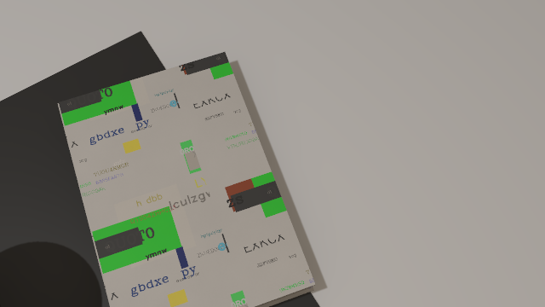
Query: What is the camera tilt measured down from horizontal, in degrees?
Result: 66
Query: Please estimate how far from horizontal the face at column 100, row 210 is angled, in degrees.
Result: 0
